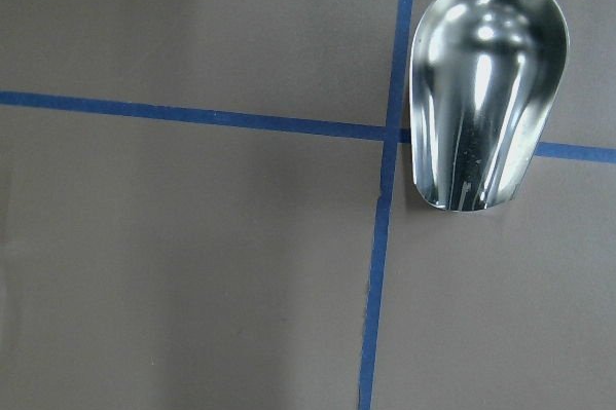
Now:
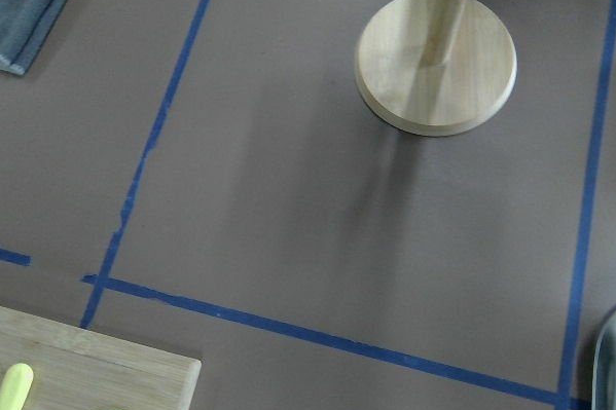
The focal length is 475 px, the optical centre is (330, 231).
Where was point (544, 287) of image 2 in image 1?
[367, 11]
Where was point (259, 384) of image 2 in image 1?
[53, 167]
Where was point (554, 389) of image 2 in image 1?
[382, 123]
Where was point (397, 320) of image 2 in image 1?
[202, 72]
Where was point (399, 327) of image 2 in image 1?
[205, 80]
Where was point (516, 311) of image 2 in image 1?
[337, 44]
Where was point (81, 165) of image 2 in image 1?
out of view
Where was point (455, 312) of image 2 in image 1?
[267, 55]
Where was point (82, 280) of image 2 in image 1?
out of view
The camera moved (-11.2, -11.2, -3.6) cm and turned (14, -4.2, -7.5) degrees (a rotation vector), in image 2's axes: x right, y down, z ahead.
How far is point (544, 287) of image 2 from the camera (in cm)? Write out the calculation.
Same point in image 1: (367, 11)
Lens distortion: small
Without the rotation = (367, 11) rotated by (-14, 4.2, 7.5) degrees = (418, 147)
Shift in y = 147 - 287 = -140 px
Pixels from centre = 147 - 231 = -84 px
Depth = (focal length * move down - pixels from centre * move ahead) / shift = (475 * (-11.2) - (-84) * (-3.6)) / (-140) = (-5320 - 302.4) / (-140) = -5622.4 / (-140) = 40.2 cm
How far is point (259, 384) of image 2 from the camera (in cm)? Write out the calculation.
Same point in image 1: (53, 167)
Lens distortion: small
Without the rotation = (53, 167) rotated by (-14, 4.2, 7.5) degrees = (103, 252)
Shift in x = 103 - 259 = -156 px
Pixels from centre = 103 - 330 = -227 px
Depth = (focal length * move right - pixels from centre * move ahead) / shift = (475 * (-11.2) - (-227) * (-3.6)) / (-156) = (-5320 - 817.2) / (-156) = -6137.2 / (-156) = 39.3 cm
